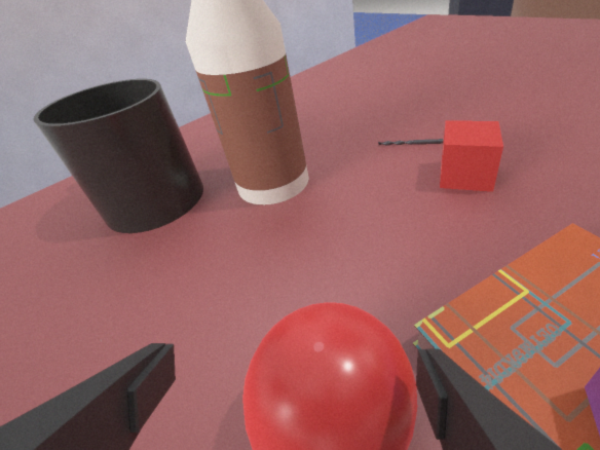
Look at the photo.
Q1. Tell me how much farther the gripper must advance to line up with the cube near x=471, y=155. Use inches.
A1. 6.2 inches

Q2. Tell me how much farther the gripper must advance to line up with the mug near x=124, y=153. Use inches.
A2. 5.6 inches

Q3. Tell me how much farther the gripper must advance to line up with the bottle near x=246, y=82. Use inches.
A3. 5.3 inches

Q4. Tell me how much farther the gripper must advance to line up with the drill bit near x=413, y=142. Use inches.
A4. 9.5 inches

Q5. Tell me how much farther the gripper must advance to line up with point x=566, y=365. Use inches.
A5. 1.4 inches

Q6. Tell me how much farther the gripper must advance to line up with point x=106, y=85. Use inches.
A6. 7.6 inches

